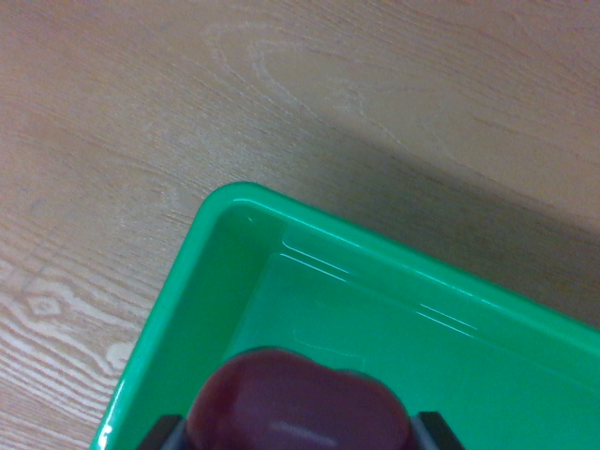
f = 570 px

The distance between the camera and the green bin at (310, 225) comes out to 30.0 cm.
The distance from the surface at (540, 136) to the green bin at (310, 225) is 21.8 cm.
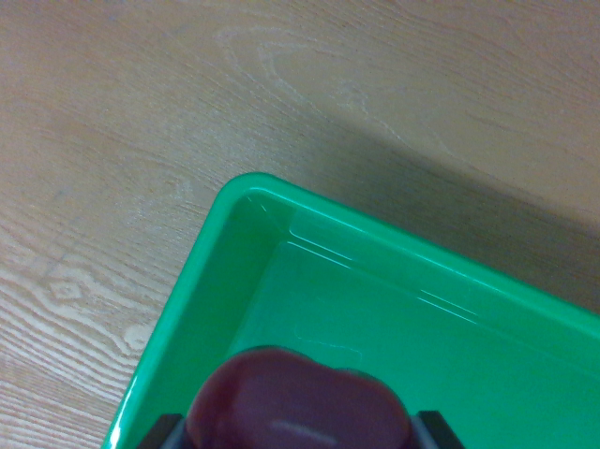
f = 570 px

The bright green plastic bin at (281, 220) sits 39.7 cm from the camera.
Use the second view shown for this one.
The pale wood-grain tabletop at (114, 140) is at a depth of 47.4 cm.
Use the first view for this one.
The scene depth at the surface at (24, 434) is 44.6 cm.
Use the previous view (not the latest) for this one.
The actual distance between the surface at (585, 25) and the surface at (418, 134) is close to 14.4 cm.
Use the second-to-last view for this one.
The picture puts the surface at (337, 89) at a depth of 43.1 cm.
